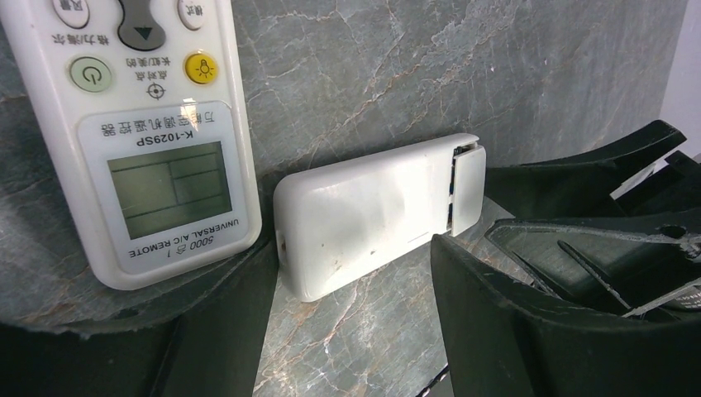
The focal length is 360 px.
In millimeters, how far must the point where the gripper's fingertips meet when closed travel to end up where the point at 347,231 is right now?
6

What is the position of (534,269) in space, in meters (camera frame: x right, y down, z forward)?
(0.096, 0.038, 0.192)

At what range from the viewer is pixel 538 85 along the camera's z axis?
266 mm

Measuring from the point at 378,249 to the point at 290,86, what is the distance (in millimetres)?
82

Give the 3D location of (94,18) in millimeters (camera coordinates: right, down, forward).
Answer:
(-59, -41, 79)

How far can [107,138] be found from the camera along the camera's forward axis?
3.40 inches

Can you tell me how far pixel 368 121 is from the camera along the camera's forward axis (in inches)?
6.63

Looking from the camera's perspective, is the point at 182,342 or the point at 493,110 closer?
the point at 182,342

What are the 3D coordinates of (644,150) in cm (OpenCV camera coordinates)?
(17.3, -3.0, 21.2)

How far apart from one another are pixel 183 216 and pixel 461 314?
0.283ft

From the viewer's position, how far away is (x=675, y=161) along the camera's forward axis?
21.4 cm

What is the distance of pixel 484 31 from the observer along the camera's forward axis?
207 millimetres

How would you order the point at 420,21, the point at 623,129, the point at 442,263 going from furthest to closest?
the point at 623,129, the point at 420,21, the point at 442,263

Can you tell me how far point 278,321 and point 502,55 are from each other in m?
0.205

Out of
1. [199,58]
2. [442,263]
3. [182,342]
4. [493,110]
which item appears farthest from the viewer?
[493,110]

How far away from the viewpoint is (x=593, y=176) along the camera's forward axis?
22.3cm

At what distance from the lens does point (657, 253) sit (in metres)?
0.173

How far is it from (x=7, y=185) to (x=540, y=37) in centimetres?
29.2

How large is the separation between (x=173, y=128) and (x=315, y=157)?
0.067m

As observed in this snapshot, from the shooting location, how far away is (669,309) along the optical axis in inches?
7.83

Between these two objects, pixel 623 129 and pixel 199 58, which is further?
pixel 623 129

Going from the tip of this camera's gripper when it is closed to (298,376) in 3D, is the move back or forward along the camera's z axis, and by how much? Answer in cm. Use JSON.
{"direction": "forward", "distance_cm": 3.4}

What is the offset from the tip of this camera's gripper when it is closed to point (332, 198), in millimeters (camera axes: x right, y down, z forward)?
(-7, -19, -7)

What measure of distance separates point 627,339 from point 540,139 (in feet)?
0.925

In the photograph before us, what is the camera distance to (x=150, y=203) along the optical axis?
0.318 ft

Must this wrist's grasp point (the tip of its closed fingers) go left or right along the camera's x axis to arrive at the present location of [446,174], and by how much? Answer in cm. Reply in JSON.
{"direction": "right", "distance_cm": 5.0}

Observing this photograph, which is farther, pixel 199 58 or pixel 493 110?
pixel 493 110
